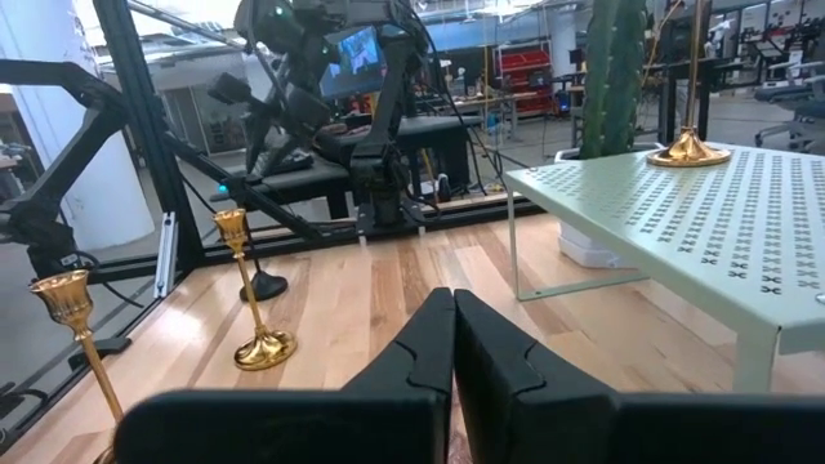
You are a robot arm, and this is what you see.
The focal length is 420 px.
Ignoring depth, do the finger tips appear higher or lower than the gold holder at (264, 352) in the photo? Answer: higher
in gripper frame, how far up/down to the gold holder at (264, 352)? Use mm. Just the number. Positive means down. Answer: 214
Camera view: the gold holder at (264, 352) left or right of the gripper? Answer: left
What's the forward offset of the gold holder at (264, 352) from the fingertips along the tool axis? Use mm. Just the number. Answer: 274
